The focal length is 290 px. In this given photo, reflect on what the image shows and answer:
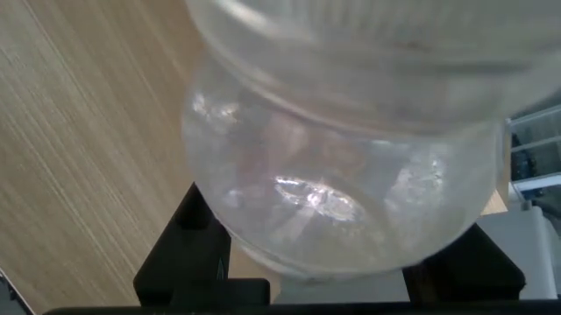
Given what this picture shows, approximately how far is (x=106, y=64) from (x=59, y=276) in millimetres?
242

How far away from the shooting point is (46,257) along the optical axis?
0.855 ft

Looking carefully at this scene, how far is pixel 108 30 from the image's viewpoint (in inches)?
14.32

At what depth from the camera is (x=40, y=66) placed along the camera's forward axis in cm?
30.1

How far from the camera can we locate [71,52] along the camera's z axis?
12.82 inches

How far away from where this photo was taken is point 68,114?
306 mm

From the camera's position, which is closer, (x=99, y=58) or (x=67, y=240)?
(x=67, y=240)

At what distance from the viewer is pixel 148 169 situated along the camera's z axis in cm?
34.6

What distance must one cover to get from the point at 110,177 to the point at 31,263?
0.333ft

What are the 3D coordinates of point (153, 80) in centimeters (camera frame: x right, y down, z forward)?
(-17.2, -10.4, 38.7)

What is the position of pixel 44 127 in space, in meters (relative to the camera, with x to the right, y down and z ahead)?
(-0.240, -0.031, 0.288)

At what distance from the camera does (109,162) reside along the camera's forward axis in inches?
12.55

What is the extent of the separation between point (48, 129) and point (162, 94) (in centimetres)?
13.7

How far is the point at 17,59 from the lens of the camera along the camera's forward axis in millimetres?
289

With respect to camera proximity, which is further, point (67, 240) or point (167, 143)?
point (167, 143)

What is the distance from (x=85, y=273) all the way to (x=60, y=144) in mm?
133

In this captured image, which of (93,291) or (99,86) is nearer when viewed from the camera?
(93,291)

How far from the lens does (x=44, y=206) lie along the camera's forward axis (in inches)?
10.62

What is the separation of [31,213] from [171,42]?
0.285m

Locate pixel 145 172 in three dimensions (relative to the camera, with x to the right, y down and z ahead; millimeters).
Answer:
(-161, 19, 342)

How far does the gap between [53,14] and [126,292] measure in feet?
1.060
